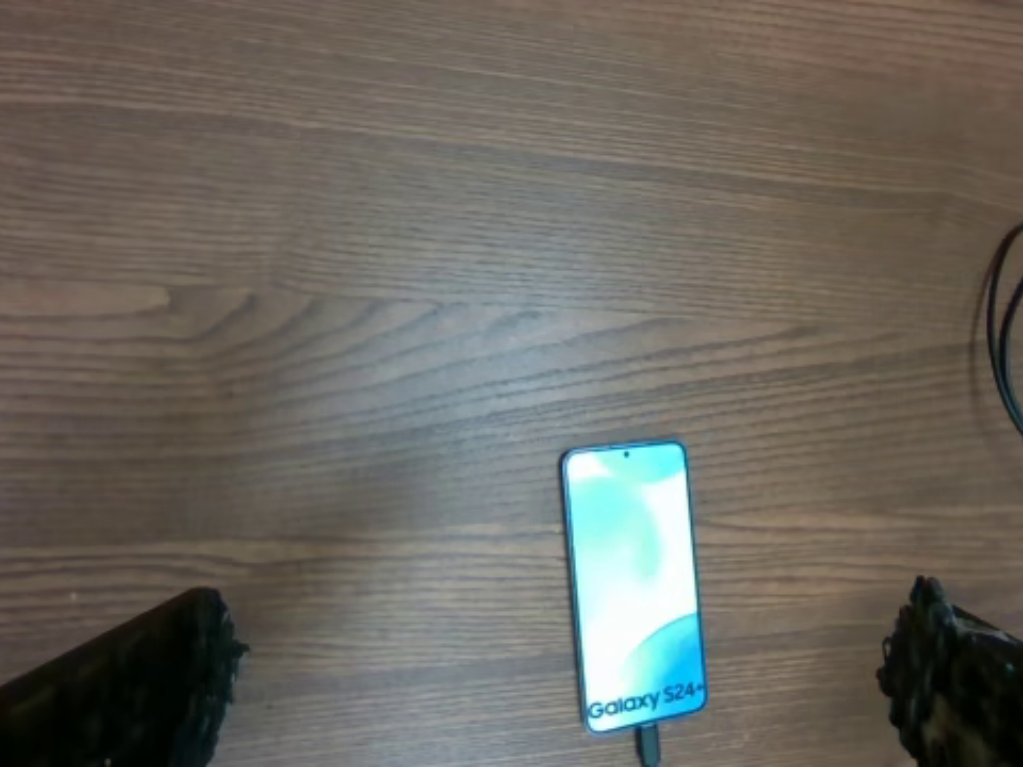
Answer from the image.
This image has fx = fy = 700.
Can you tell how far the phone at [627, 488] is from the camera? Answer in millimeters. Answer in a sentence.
The phone at [627, 488] sits 396 mm from the camera.
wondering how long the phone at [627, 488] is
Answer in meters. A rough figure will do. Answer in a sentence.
The object referred to as the phone at [627, 488] is roughly 0.16 m long.
